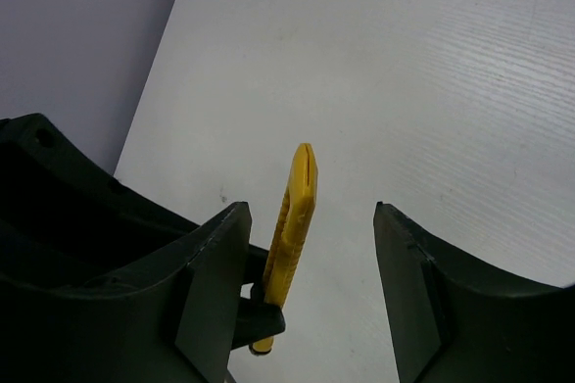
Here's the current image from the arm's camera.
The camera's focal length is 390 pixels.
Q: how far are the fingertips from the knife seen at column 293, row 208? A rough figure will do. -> The gap is 2 centimetres.
